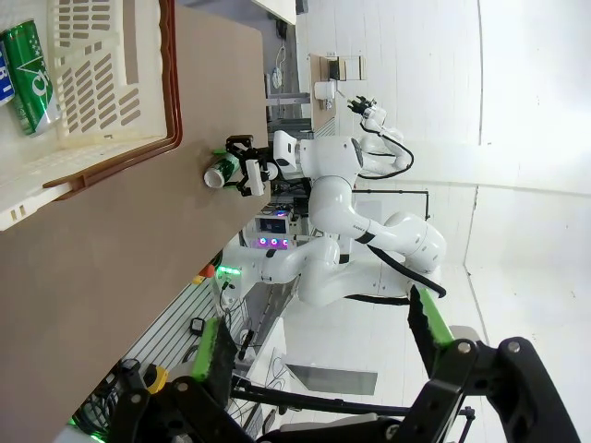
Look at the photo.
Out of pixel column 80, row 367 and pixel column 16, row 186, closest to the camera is pixel column 16, row 186.
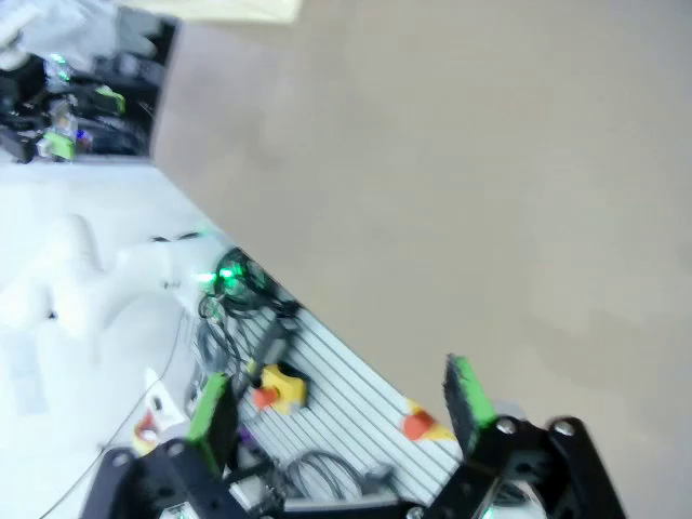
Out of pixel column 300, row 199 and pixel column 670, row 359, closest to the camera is pixel column 670, row 359.
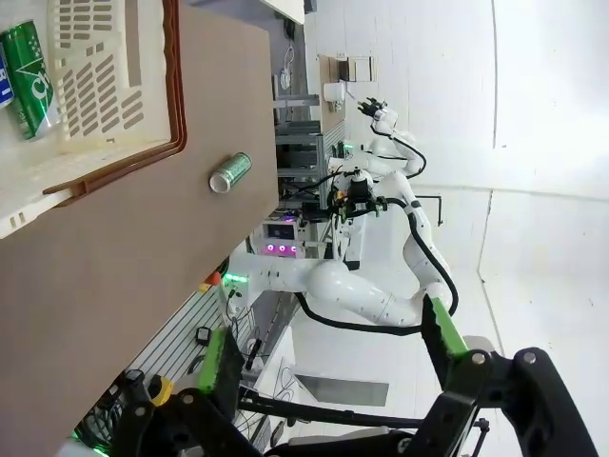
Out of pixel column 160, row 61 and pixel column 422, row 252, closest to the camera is pixel column 160, row 61.
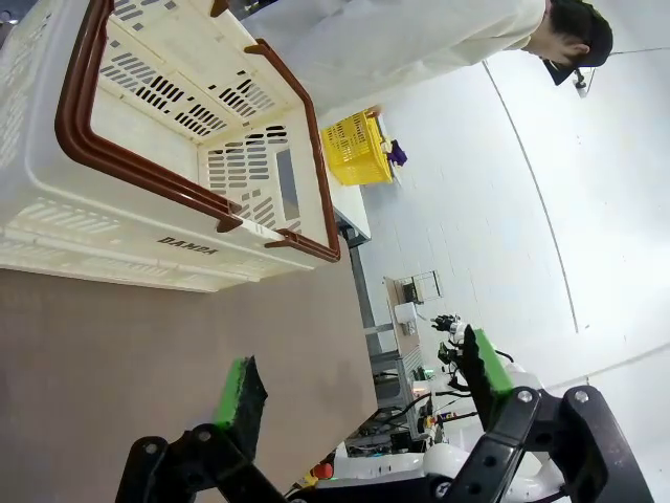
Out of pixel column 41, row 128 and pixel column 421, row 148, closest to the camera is pixel column 41, row 128.
